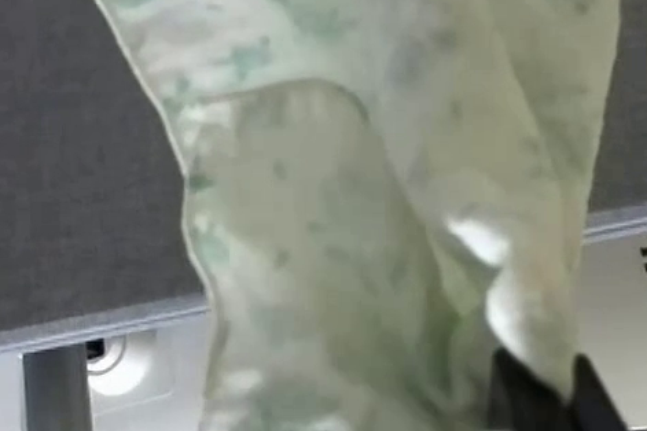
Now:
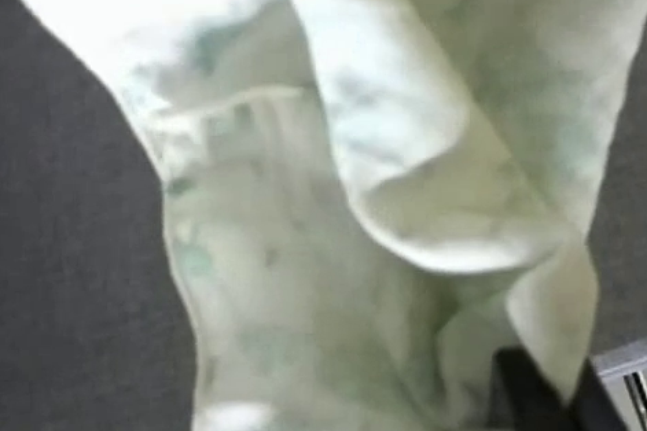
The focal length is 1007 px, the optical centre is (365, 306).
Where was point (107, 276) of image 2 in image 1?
out of view
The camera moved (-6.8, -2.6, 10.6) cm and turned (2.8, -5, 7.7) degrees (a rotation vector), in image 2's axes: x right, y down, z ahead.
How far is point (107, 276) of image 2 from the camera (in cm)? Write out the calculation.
Same point in image 1: out of view, so can't triangulate
Estimated depth ~ 60.1 cm
